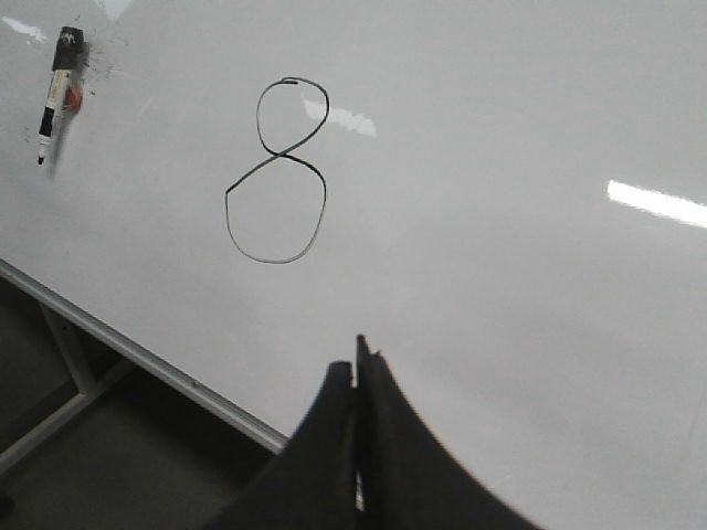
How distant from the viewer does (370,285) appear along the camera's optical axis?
419 millimetres

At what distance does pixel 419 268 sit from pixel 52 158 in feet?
1.425

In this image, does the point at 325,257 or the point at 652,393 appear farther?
the point at 325,257

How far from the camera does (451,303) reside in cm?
38.8

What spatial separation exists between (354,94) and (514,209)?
6.01 inches

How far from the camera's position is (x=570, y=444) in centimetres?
35.2

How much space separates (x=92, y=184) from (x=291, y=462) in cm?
56.3

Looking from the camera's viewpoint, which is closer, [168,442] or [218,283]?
[218,283]

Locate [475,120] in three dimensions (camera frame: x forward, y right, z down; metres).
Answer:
(0.377, 0.087, -0.091)

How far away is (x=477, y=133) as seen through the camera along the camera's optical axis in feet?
1.236

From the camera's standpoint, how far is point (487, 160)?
37.4 centimetres

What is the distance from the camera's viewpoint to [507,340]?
1.212 feet

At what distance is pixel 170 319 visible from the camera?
523mm

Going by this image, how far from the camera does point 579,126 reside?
34.6 cm

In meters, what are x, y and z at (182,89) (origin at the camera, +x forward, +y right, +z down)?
(0.504, -0.154, -0.149)

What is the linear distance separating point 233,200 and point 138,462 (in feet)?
3.080
